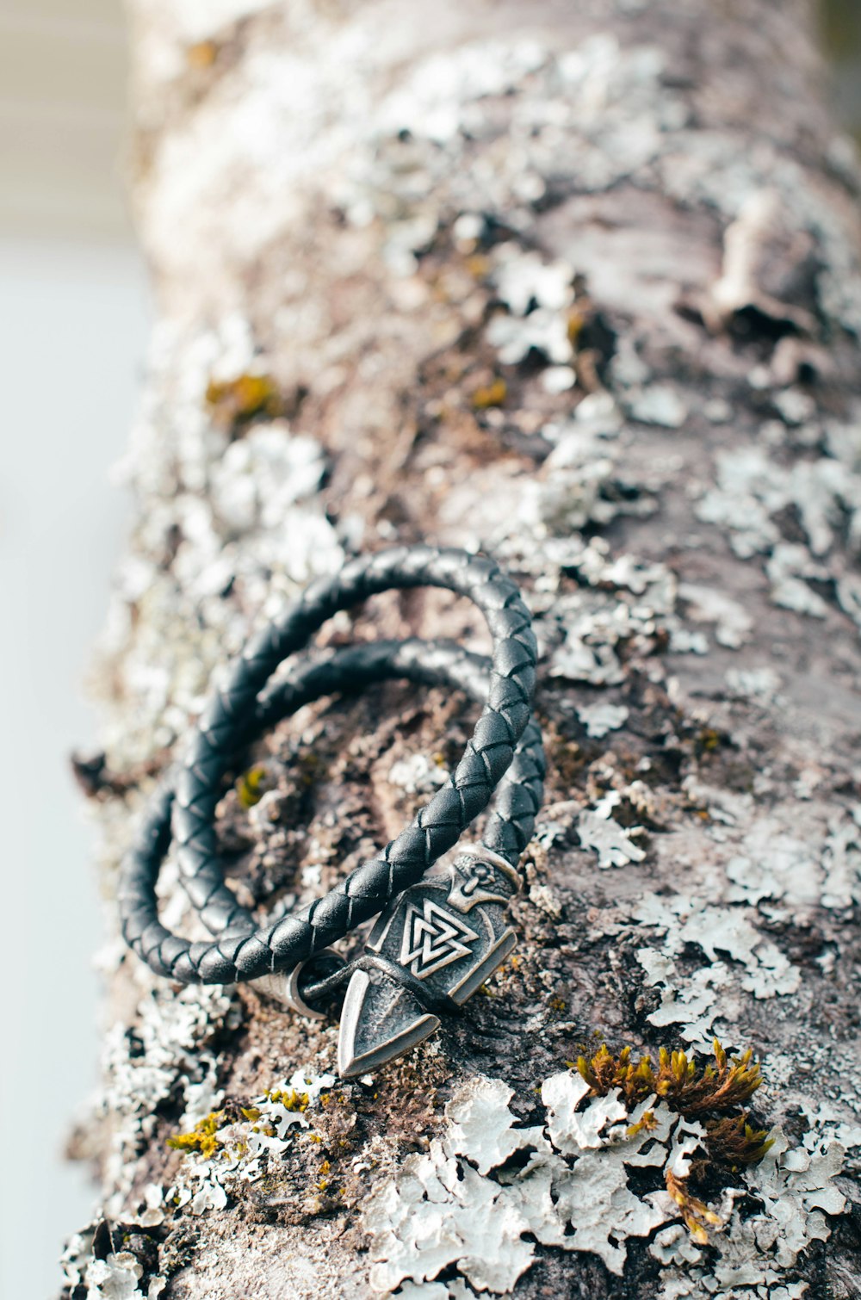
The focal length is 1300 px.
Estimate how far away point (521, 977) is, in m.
0.165
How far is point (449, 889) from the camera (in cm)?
16.2
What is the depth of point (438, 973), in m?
0.155
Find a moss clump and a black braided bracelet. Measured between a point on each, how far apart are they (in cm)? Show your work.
Moss clump: at (690, 1104), depth ~ 15.3 cm
Black braided bracelet: at (404, 858), depth ~ 16.0 cm
Gap in the image plane ~ 4.4 cm
Depth gap = 16.0 - 15.3 = 0.7 cm
Distance = sqrt(gap in the image plane**2 + depth gap**2) = sqrt(4.4**2 + 0.7**2) = 4.5 cm
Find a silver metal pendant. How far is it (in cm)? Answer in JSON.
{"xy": [427, 960], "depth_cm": 15.6}
